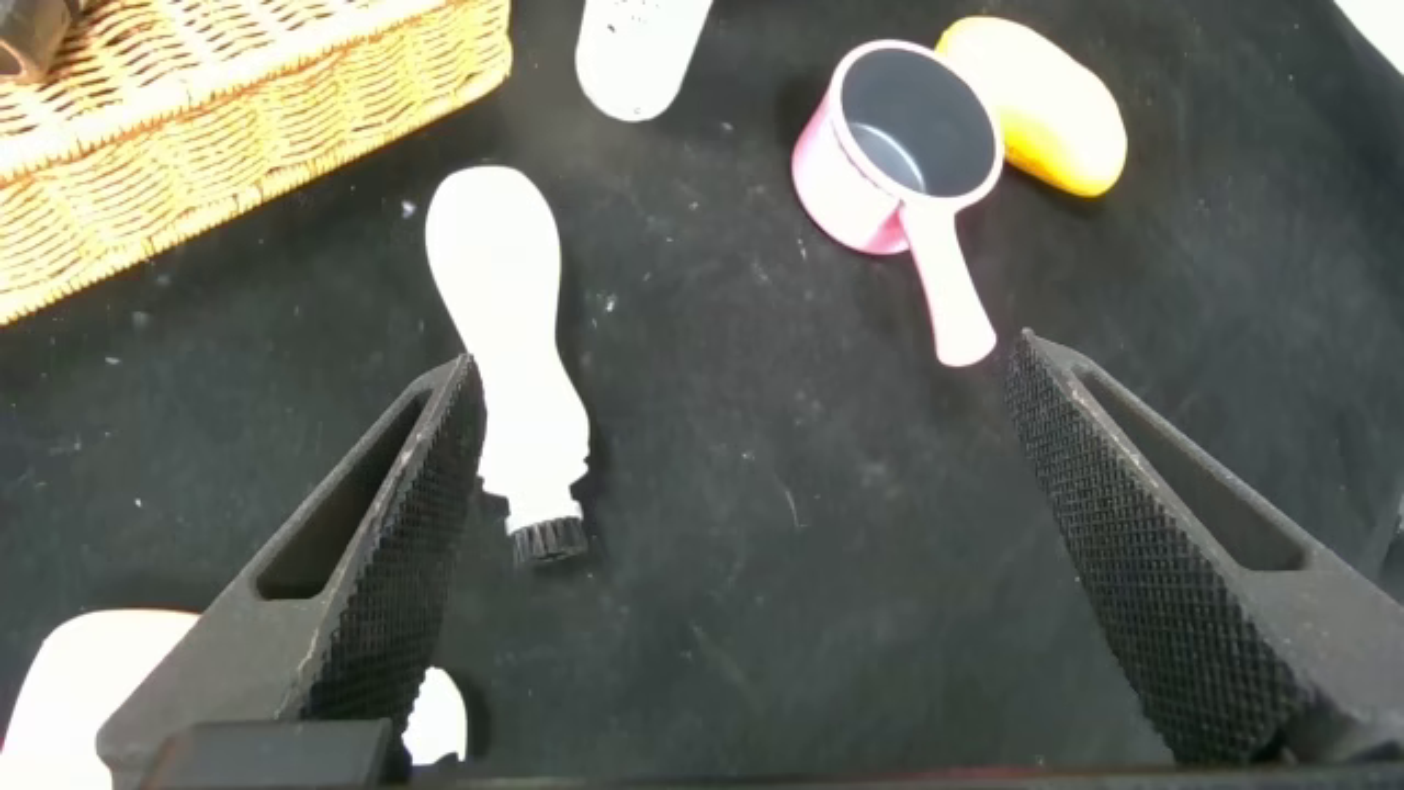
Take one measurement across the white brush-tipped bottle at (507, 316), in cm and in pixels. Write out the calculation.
Real size ≈ 14.7 cm
Edge pixels: (477, 167), (556, 559)
Size in pixels = √((556 − 477)² + (559 − 167)²) = 400 px
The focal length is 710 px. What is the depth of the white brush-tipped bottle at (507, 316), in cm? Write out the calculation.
Depth = focal length × real size / size in pixels = 710 × 14.7 / 400 = 26.1 cm
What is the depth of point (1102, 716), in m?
0.304
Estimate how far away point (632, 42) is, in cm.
28.9
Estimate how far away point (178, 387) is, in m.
0.246
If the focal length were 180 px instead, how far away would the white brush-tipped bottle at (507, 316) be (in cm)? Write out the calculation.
Depth = focal length × real size / size in pixels = 180 × 14.7 / 400 = 6.6 cm
